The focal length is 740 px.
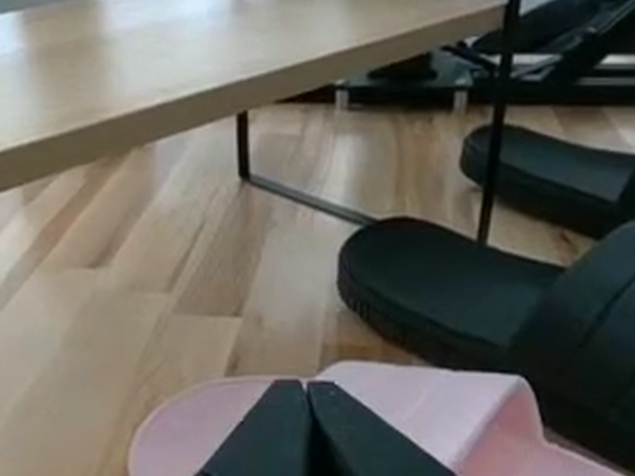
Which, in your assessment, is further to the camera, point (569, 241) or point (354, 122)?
point (354, 122)

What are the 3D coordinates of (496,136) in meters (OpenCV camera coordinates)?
(0.104, -0.060, 0.457)

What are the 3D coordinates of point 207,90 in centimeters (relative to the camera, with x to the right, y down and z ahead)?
(-3.8, -4.9, 25.1)

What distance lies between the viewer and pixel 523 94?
2.384 feet

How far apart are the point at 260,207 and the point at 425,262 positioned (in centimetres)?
16.0

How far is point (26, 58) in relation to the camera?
0.294 meters

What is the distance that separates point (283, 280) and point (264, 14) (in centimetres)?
14.6

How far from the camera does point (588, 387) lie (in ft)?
0.979

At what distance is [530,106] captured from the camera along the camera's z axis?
28.41 inches

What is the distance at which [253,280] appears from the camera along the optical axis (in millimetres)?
426

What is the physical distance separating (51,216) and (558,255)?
12.95 inches

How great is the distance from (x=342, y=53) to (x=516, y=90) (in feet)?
1.526

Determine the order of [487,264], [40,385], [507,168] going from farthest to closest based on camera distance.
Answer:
[507,168] > [487,264] > [40,385]

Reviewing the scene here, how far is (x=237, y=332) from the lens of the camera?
0.379 m

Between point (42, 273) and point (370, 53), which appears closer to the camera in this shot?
point (370, 53)

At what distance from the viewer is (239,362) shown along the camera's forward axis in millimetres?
357

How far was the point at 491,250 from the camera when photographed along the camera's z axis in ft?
1.310

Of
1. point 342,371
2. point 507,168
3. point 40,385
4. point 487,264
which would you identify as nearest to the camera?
point 342,371

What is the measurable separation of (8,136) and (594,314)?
231mm

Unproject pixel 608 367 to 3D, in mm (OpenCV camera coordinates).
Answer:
(112, 51, 296)

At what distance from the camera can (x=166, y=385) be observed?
341mm

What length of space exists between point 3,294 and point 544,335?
11.39 inches

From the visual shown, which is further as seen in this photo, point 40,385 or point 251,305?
point 251,305
